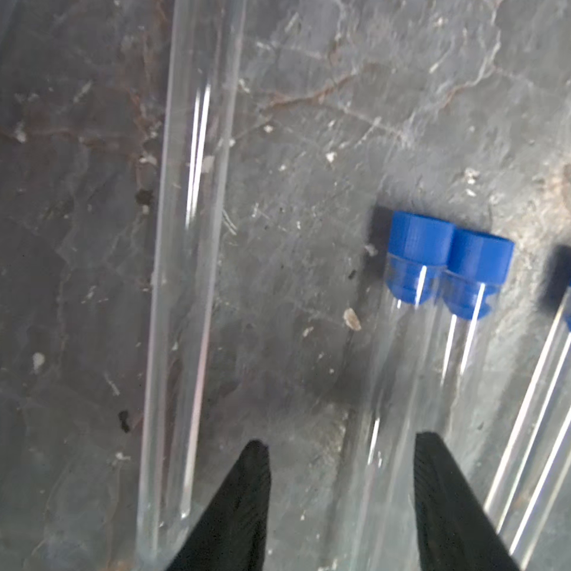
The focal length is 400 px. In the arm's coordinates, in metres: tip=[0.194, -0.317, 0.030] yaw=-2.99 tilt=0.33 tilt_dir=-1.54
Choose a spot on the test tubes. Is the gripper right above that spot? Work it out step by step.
Test tubes: at (391, 388)
Going straight down, the gripper lands at: (335, 420)
Gap right in the picture: about 0.016 m
Gap up in the picture: about 0.009 m
Picture right, in the arm's axes = (cos(yaw), sin(yaw)) = (cos(-2.99), sin(-2.99)) = (-0.989, -0.151)
Picture up, in the arm's axes = (-sin(yaw), cos(yaw)) = (0.151, -0.989)
Move = gap right * picture right + gap up * picture up = 0.016 * (-0.989, -0.151) + 0.009 * (0.151, -0.989) = (-0.014, -0.011) m
New position = tip + move = (0.194, -0.317) + (-0.014, -0.011) = (0.180, -0.328) m
Distance to move = sqrt((-0.014)^2 + (-0.011)^2) = 0.018 m
Lined up (within 0.02 m)? 0.018 < 0.02, so yes
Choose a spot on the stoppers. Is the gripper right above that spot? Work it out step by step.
Stoppers: at (418, 247)
Going straight down, the gripper lands at: (335, 420)
Gap right in the picture: about 0.020 m
Gap up in the picture: about 0.049 m
Picture right, in the arm's axes = (cos(yaw), sin(yaw)) = (cos(-2.99), sin(-2.99)) = (-0.989, -0.151)
Picture up, in the arm's axes = (-sin(yaw), cos(yaw)) = (0.151, -0.989)
Move = gap right * picture right + gap up * picture up = 0.020 * (-0.989, -0.151) + 0.049 * (0.151, -0.989) = (-0.012, -0.051) m
New position = tip + move = (0.194, -0.317) + (-0.012, -0.051) = (0.182, -0.368) m
Distance to move = sqrt((-0.012)^2 + (-0.051)^2) = 0.052 m
Lined up (within 0.02 m)? 0.052 >= 0.02, so no
